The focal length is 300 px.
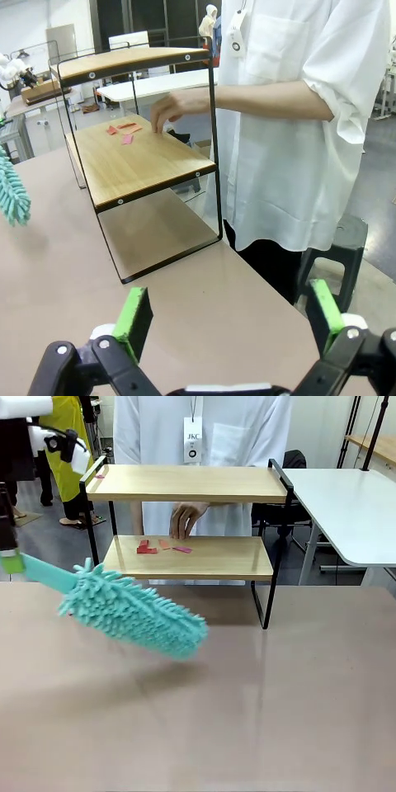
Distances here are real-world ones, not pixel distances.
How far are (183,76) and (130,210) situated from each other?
1.86m

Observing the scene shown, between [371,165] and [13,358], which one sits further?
[371,165]

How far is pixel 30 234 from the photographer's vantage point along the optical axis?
632 mm

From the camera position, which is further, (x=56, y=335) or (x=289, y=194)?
(x=289, y=194)

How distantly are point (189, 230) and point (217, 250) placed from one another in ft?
0.27

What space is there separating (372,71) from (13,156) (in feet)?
11.49

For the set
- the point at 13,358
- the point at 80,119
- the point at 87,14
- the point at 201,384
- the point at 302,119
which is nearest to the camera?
the point at 201,384

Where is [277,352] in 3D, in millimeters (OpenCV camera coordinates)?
(106, 209, 356)

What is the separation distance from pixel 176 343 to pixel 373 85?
524 millimetres

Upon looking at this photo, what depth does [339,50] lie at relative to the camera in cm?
41.7

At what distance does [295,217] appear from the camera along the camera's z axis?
61.9 cm

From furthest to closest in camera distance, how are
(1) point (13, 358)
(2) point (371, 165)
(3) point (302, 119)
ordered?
1. (2) point (371, 165)
2. (3) point (302, 119)
3. (1) point (13, 358)

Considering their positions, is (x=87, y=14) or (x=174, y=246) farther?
(x=87, y=14)

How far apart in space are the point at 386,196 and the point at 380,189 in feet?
0.39

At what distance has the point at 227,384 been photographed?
1.061ft

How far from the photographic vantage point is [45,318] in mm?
429

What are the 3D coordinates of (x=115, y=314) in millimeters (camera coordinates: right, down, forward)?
(-133, 183, 437)

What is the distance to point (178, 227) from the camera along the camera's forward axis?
2.013 feet

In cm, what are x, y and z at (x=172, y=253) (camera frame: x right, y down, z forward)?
(-4.8, 10.3, 55.0)

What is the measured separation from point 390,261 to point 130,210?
1.51 meters

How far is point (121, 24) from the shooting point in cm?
651.0

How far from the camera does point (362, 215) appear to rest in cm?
183.1

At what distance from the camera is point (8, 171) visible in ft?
1.73
